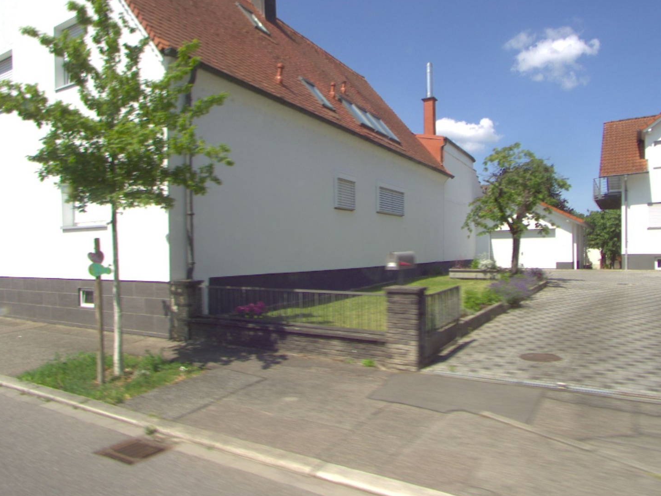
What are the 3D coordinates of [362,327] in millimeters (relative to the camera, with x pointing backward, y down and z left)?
(-6728, 1149, -481)

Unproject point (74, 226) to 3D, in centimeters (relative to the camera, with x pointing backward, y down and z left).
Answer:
(-931, -42, 520)

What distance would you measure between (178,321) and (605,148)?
24.8 m

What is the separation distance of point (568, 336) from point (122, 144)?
23.2ft

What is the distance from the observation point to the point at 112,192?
5790 mm

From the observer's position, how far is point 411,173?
55.0ft

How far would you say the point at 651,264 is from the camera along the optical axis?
21.5 metres

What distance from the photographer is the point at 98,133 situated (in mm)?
5602

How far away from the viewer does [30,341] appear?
8024 millimetres

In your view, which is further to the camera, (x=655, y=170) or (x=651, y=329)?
(x=655, y=170)

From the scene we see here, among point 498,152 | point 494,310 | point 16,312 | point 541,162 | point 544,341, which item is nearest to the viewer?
point 544,341

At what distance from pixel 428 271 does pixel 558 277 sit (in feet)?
19.0

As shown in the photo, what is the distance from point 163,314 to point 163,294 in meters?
0.35

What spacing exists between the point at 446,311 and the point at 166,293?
15.7ft

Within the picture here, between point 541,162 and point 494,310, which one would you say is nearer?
point 494,310

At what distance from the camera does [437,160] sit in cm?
2048

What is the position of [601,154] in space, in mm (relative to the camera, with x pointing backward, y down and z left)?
(-23699, -4775, -14463)

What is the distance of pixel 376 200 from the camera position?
14389 millimetres

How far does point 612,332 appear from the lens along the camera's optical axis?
24.1 feet

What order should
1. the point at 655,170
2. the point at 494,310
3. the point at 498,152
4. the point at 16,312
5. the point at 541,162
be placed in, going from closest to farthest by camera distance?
1. the point at 494,310
2. the point at 16,312
3. the point at 498,152
4. the point at 541,162
5. the point at 655,170

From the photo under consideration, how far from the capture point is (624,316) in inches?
350

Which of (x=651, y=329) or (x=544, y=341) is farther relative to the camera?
(x=651, y=329)

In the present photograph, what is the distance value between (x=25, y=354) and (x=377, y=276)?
31.7 feet
